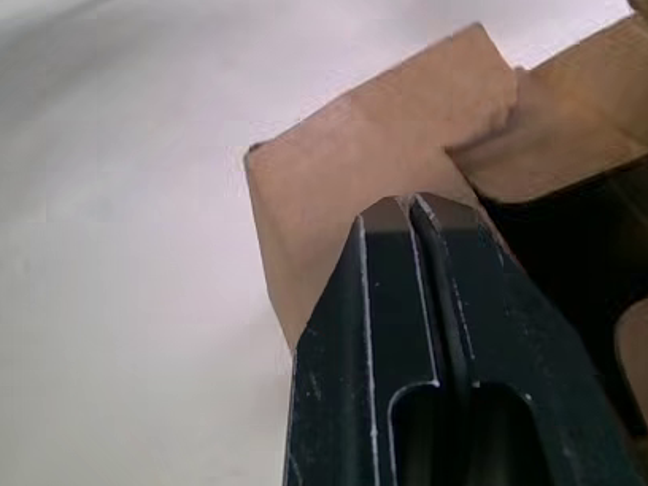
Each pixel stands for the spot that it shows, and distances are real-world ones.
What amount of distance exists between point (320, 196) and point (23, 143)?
148 mm

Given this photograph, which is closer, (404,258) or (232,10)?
(404,258)

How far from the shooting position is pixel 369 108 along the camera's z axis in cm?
12.3

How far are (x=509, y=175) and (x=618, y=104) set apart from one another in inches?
0.95

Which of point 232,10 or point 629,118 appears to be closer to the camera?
point 629,118

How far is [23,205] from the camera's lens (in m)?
0.203

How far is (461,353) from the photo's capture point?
6.3 cm

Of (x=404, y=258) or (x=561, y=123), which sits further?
(x=561, y=123)

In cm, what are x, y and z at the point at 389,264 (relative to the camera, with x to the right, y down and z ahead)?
(0.8, 0.2, 7.4)

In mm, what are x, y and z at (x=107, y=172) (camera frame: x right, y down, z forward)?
(-71, -23, 205)

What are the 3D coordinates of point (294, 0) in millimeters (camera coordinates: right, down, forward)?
(-12, -94, 235)

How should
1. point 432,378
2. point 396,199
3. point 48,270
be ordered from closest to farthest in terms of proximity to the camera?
point 432,378, point 396,199, point 48,270

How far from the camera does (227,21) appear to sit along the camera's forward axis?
0.235 metres

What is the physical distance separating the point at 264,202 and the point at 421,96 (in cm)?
3.7

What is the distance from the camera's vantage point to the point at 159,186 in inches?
7.84

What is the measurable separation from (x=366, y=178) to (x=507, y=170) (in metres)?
0.025

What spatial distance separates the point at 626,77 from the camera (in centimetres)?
10.6

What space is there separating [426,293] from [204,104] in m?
0.163

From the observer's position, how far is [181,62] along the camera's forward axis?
0.743 feet

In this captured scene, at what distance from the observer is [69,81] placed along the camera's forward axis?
0.749 feet

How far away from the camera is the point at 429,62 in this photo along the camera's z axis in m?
0.124

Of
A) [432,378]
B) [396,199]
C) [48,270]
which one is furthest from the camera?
[48,270]

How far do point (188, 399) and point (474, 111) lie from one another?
10.2 centimetres
